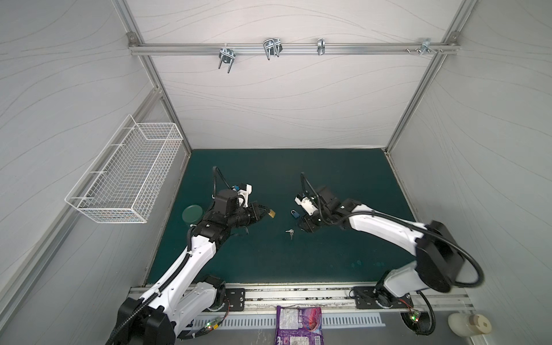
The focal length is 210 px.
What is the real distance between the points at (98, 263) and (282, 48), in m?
0.942
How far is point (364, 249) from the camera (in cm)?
87.2
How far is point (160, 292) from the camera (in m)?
0.423
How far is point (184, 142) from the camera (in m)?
1.189
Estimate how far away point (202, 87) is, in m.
0.955
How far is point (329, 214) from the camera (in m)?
0.655
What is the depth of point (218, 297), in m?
0.656
